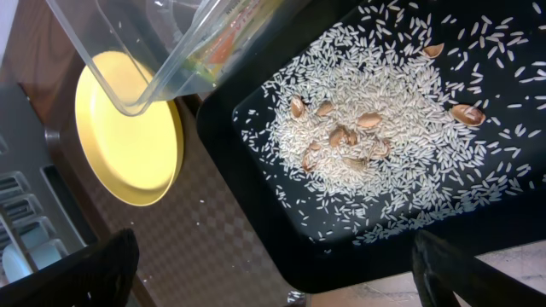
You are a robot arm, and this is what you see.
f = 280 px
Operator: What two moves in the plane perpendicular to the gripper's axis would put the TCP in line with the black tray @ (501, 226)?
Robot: 148 mm to the right; 45 mm down
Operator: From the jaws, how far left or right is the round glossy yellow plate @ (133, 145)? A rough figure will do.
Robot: 176 mm to the left
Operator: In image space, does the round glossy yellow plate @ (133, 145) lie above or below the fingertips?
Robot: above
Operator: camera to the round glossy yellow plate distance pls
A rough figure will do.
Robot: 351 mm
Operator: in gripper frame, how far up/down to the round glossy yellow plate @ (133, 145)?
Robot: 67 mm down
